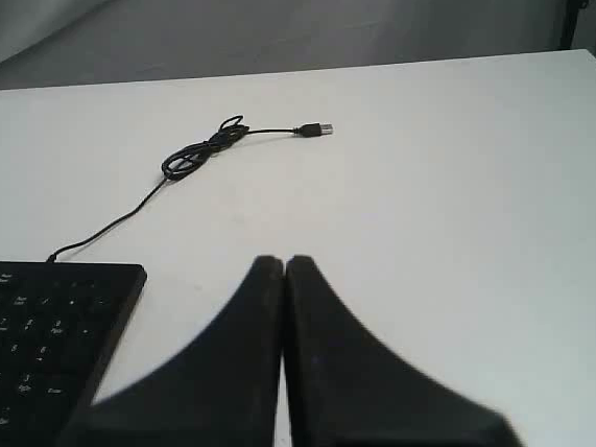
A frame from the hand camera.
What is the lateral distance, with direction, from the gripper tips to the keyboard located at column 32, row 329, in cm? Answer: 15.3 cm left
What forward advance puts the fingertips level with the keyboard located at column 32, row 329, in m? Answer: 0.173 m
